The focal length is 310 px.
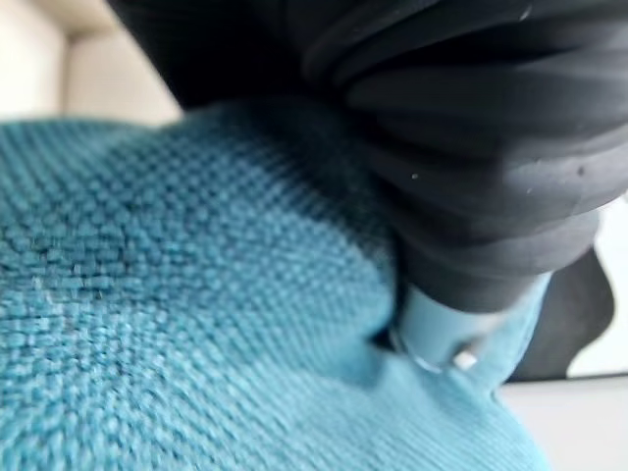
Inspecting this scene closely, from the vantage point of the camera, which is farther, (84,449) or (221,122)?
(221,122)

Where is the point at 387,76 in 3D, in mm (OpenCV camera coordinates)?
(14, -37, 65)

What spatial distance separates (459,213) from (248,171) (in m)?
0.050

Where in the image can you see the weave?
(177,295)

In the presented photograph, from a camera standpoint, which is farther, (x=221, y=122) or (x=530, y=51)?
(x=221, y=122)

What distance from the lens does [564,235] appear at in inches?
2.91

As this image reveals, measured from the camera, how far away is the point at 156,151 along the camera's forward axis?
0.070 metres

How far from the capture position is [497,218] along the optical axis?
0.067 metres

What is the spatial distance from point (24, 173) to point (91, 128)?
1.8 centimetres

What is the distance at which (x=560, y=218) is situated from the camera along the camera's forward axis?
0.067 metres

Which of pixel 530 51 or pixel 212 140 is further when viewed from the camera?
pixel 212 140

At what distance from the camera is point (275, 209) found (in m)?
0.075

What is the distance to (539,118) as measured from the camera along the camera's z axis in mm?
54

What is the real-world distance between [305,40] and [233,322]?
0.065 meters

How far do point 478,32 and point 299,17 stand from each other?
36mm

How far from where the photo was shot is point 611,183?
64 millimetres

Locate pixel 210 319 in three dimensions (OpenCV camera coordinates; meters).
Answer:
(-0.025, 0.015, 0.069)

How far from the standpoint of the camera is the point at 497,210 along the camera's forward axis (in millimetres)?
65
